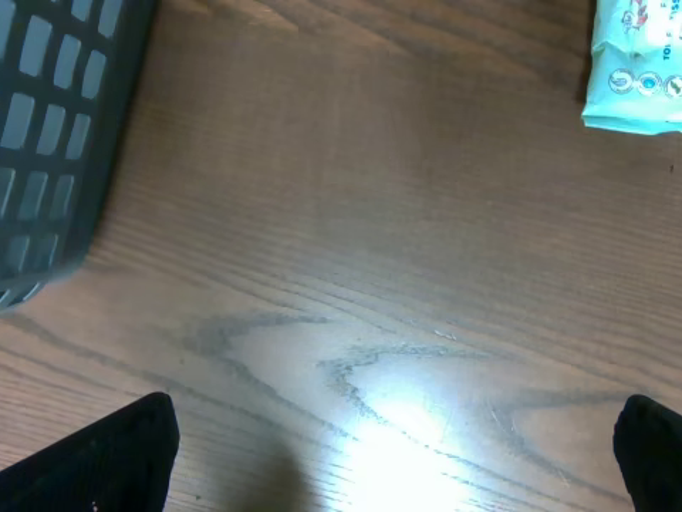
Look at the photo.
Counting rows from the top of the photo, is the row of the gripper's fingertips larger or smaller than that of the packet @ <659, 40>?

Larger.

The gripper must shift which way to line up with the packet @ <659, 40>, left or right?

Right.

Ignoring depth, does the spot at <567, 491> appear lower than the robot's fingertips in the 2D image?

Yes.

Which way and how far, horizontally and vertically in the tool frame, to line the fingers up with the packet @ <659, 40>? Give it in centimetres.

15cm to the right; 7cm up.

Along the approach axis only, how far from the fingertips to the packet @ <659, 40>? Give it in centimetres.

21cm.

